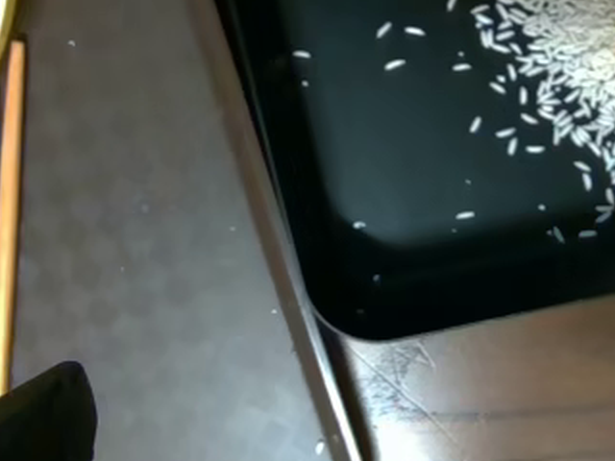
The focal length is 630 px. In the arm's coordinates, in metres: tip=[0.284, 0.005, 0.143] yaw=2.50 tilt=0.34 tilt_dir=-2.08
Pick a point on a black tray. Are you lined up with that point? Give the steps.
Black tray: pixel (381, 164)
Where the gripper would land: (380, 240)
Error right in the picture: about 0.001 m
Error up in the picture: about 0.031 m
Picture right, in the arm's axes = (cos(yaw), sin(yaw)) = (cos(2.50), sin(2.50)) = (-0.801, 0.598)
Picture up, in the arm's axes = (-sin(yaw), cos(yaw)) = (-0.598, -0.801)
Move = error right * picture right + error up * picture up = 0.001 * (-0.801, 0.598) + 0.031 * (-0.598, -0.801) = (-0.019, -0.024) m
New position = tip + move = (0.284, 0.005) + (-0.019, -0.024) = (0.265, -0.019) m
Distance to move = sqrt((-0.019)^2 + (-0.024)^2) = 0.031 m
Lined up (within 0.02 m)? 0.031 >= 0.02, so no
